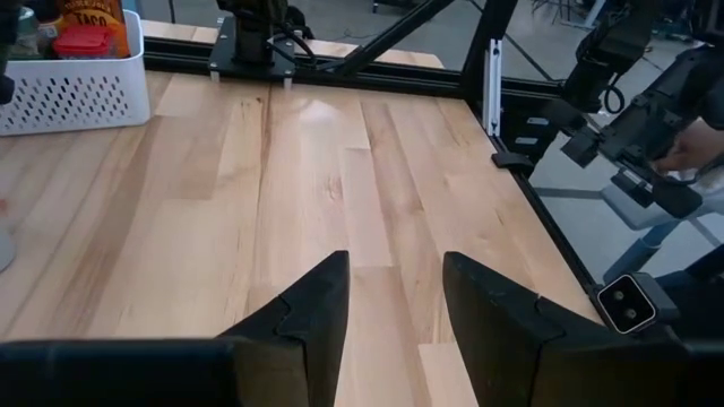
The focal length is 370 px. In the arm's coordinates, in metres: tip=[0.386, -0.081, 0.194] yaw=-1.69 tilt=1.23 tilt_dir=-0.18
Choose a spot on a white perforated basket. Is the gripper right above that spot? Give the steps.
White perforated basket: pixel (76, 95)
Spot straight below the gripper: below the picture
Error right in the picture ≈ -0.301 m
Error up in the picture ≈ 0.299 m
Picture right, in the arm's axes = (cos(yaw), sin(yaw)) = (cos(-1.69), sin(-1.69)) = (-0.119, -0.993)
Picture up, in the arm's axes = (-sin(yaw), cos(yaw)) = (0.993, -0.119)
Move = error right · picture right + error up · picture up = -0.301 · (-0.119, -0.993) + 0.299 · (0.993, -0.119) = (0.333, 0.263) m
Goal = tip + move = (0.386, -0.081) + (0.333, 0.263) = (0.719, 0.182) m
Length of the move = √(0.333² + 0.263²) = 0.424 m
Lined up (within 0.02 m)? 0.424 ≥ 0.02, so no
